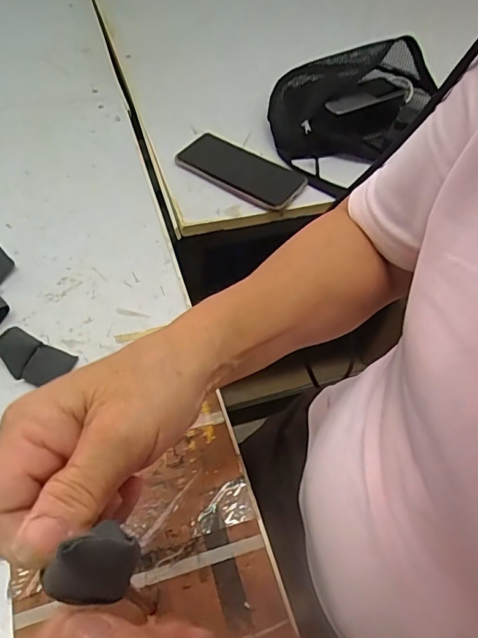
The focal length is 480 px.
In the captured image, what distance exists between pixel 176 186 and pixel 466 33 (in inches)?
50.78

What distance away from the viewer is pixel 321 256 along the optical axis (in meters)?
0.303

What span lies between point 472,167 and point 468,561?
0.633 feet

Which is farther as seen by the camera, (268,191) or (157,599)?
(268,191)

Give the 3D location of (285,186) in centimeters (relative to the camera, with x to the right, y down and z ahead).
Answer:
(5.8, -16.7, 60.6)

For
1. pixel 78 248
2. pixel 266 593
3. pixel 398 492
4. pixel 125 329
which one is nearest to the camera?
pixel 398 492

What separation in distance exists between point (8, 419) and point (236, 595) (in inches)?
9.49

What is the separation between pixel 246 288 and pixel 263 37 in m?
1.193

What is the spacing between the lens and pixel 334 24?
130.3 cm

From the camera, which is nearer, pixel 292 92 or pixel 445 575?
pixel 445 575

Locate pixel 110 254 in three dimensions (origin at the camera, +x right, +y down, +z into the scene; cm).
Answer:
(-14.4, -7.2, 53.7)

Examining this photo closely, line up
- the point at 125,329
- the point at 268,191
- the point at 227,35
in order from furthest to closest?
1. the point at 227,35
2. the point at 268,191
3. the point at 125,329

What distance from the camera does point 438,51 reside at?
141.5 centimetres

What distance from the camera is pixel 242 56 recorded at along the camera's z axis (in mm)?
1220

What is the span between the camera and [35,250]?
529 millimetres

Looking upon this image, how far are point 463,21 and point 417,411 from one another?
1534 mm

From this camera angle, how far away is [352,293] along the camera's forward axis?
31.7 centimetres

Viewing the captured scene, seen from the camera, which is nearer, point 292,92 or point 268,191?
point 268,191

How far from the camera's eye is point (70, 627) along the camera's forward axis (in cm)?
16.0

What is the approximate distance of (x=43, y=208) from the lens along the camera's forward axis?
22.60 inches

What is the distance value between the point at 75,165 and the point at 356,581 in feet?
1.861

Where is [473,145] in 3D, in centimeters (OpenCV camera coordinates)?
(11.2, -8.3, 23.0)

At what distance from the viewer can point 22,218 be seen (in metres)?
0.555
